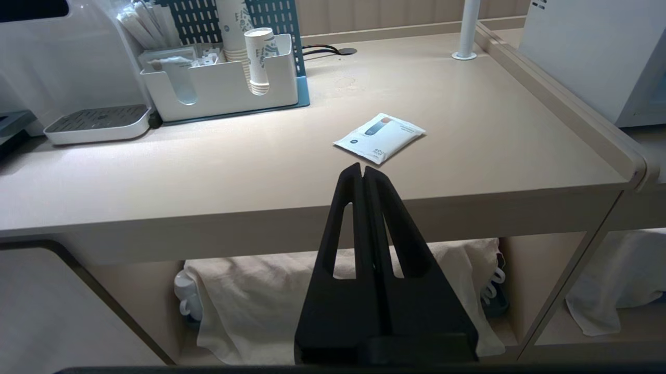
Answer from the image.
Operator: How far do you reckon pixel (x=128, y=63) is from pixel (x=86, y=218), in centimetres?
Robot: 32.0 cm
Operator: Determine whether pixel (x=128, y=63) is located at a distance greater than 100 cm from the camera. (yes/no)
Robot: No
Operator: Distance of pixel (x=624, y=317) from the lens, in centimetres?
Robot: 79.4 cm
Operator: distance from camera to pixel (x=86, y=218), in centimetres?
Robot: 48.5 cm
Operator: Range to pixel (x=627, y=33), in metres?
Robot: 0.465 m
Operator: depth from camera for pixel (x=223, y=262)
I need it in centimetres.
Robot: 79.7 cm
